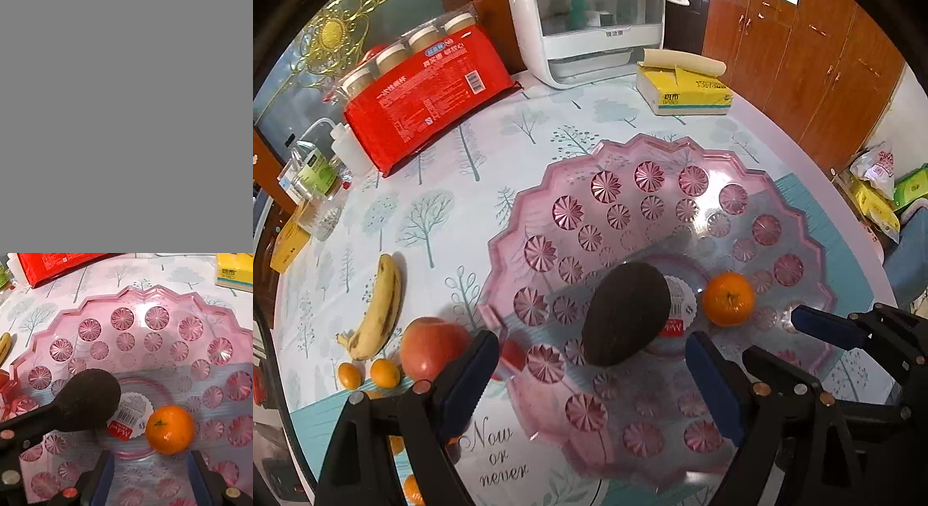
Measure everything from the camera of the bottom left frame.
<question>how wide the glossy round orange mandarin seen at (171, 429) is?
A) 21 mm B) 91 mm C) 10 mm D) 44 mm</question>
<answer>D)</answer>
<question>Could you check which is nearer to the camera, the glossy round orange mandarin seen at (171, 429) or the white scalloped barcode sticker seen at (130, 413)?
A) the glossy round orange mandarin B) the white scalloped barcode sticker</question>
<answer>A)</answer>
